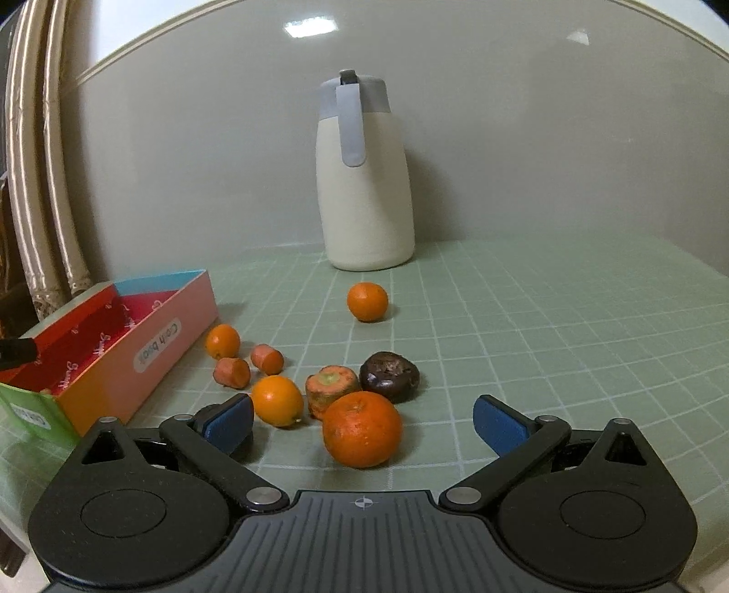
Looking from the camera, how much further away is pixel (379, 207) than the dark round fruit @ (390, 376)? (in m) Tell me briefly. My estimate is 0.206m.
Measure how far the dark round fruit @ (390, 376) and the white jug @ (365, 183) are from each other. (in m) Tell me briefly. Around 0.273m, point to point.
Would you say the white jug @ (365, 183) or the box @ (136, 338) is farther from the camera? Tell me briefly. The white jug is the farther one.
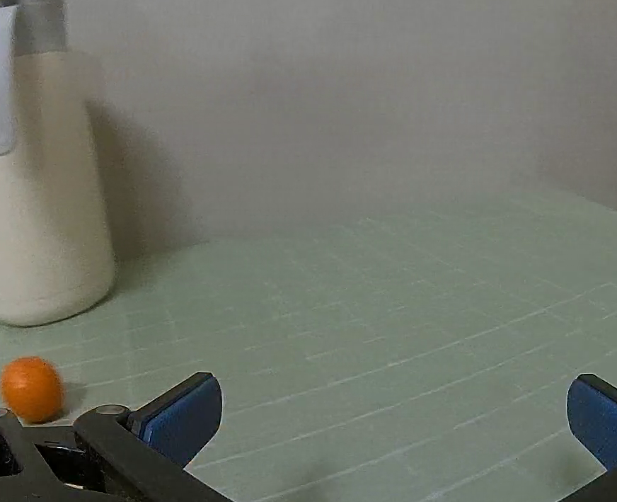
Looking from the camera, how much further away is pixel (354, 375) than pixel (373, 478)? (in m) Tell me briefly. My estimate is 0.081m.
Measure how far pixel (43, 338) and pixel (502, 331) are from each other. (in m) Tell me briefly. Around 0.335m, point to point.
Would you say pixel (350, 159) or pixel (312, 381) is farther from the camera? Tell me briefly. Pixel (350, 159) is the farther one.
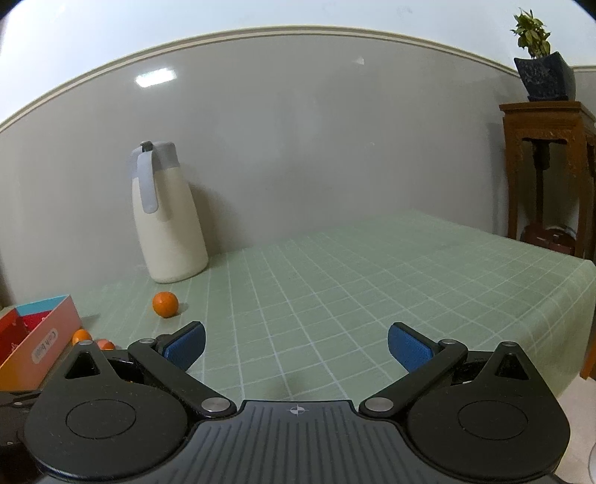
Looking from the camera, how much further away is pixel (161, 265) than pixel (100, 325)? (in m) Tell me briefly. My estimate is 0.121m.
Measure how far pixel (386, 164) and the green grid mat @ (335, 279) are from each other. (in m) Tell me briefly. Around 0.447m, point to point.
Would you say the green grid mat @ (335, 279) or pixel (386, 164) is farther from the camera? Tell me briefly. Pixel (386, 164) is the farther one.
